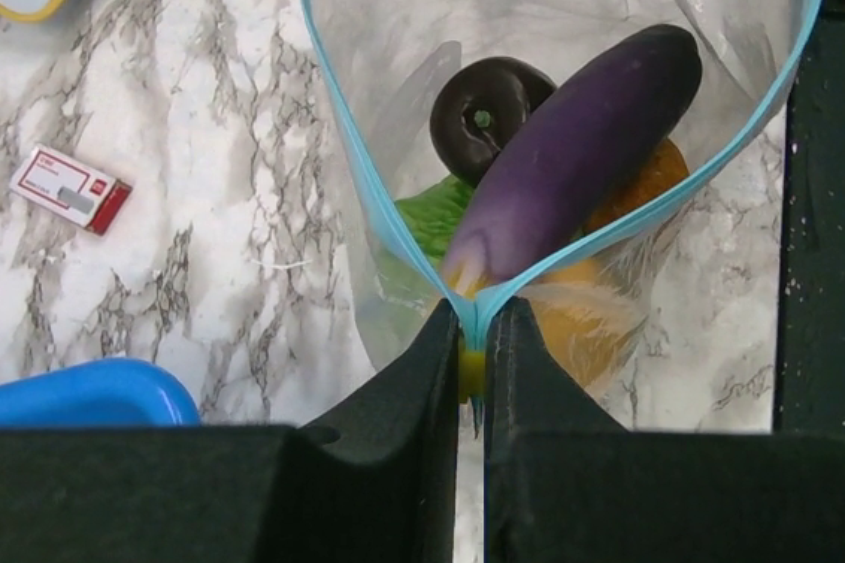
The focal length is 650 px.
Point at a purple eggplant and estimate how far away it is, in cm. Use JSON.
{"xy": [584, 142], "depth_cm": 22.3}
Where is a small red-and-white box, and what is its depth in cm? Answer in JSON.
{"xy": [57, 182], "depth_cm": 42.3}
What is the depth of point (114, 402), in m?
0.275
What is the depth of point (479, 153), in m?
0.278
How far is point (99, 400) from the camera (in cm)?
27.4
